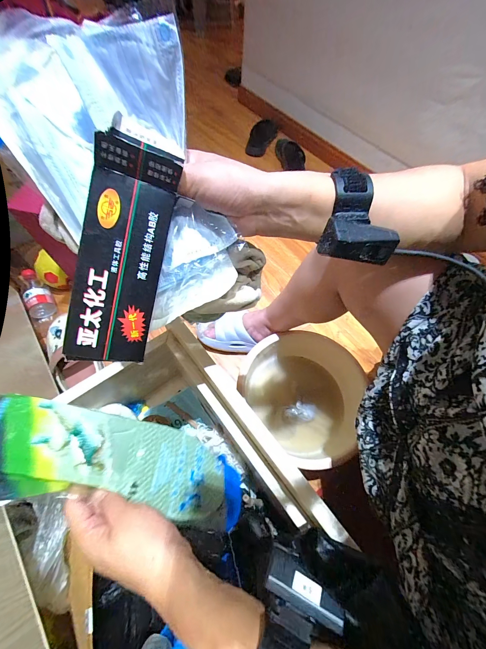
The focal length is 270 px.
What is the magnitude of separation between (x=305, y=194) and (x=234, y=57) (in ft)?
7.814

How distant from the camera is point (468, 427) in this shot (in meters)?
0.269

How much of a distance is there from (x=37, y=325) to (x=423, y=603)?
894 millimetres

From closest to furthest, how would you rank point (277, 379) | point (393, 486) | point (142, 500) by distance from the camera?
point (142, 500), point (393, 486), point (277, 379)

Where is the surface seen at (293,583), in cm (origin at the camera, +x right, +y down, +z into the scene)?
(4.3, 21.8, 22.7)

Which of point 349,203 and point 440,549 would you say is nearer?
point 349,203

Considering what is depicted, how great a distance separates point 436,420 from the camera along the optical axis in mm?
290

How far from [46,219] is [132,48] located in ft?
0.488

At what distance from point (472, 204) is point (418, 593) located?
391mm

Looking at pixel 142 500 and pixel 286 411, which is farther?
pixel 286 411

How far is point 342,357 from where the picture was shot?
0.649 meters

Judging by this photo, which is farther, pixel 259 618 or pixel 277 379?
pixel 277 379

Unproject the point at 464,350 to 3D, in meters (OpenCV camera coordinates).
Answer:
(0.237, 0.028, 0.288)

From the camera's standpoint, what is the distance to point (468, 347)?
288 millimetres

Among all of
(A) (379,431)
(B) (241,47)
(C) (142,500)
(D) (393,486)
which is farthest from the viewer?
(B) (241,47)

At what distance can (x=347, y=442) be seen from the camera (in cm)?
56.5

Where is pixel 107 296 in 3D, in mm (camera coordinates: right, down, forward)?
(-110, -23, 218)

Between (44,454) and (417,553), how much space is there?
39.6 centimetres

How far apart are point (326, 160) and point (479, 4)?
681 mm

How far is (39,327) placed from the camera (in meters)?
0.717

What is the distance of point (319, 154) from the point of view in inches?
48.63

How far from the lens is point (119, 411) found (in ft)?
1.588

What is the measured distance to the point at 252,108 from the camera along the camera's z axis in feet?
5.220
